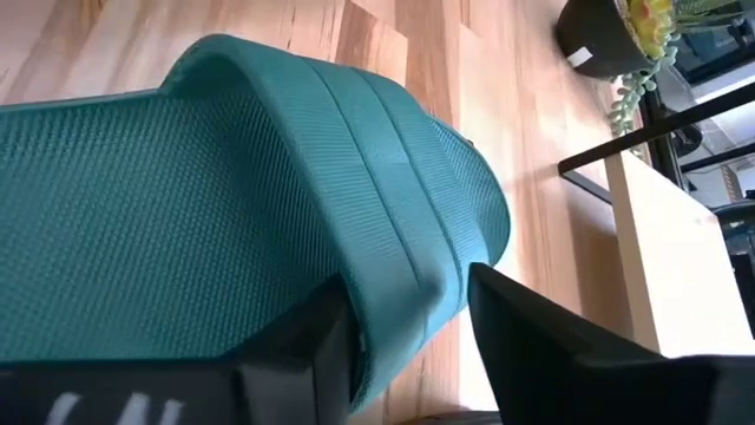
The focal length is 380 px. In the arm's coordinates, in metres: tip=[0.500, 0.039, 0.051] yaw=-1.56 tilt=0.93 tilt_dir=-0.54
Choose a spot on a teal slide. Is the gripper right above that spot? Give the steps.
Teal slide: at (205, 190)
Spot straight below the gripper: (420, 278)
Offset right in the image: about -0.055 m
Offset up in the image: about 0.027 m
Image right, in the arm's axes = (cos(yaw), sin(yaw)) = (cos(-1.56), sin(-1.56)) = (0.011, -1.000)
Image up, in the arm's axes = (-sin(yaw), cos(yaw)) = (1.000, 0.011)
Move = offset right * image right + offset up * image up = -0.055 * (0.011, -1.000) + 0.027 * (1.000, 0.011) = (0.026, 0.055) m
New position = tip + move = (0.500, 0.039) + (0.026, 0.055) = (0.526, 0.094) m
Length of the move = sqrt(0.026^2 + 0.055^2) = 0.061 m
Lined up (within 0.02 m)? 0.061 >= 0.02, so no
